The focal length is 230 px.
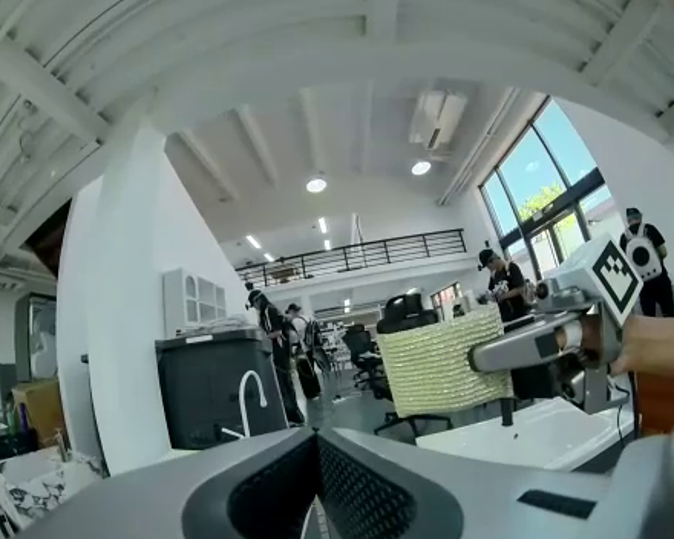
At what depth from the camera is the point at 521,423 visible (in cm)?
59.8

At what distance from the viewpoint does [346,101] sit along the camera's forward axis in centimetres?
447.1

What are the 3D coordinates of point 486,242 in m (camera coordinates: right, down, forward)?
(4.005, -0.831, 5.776)

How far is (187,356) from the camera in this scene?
0.895m

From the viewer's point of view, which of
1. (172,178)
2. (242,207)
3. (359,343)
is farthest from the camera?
(242,207)

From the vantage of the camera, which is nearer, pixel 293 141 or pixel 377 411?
pixel 377 411

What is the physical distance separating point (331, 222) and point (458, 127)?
4.106m

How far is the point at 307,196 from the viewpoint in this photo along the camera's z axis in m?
6.531

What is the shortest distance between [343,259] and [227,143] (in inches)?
166.53

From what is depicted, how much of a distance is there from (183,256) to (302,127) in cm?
411.9

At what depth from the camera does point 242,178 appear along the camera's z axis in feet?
19.769

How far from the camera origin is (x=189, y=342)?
0.869 m

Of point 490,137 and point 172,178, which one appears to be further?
point 490,137

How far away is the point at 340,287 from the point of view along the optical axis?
6.495 m

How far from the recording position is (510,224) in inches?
198.13

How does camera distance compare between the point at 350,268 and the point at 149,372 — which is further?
the point at 350,268

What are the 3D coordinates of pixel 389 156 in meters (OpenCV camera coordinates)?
(1.432, -3.065, 6.087)

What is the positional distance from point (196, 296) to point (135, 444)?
1.972 m

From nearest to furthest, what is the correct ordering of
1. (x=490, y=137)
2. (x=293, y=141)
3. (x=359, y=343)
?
(x=359, y=343), (x=490, y=137), (x=293, y=141)

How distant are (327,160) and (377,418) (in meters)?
6.029

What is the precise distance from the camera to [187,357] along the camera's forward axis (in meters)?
0.892

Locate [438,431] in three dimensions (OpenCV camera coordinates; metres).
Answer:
(0.850, 1.254, 1.490)

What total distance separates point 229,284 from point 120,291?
2970mm
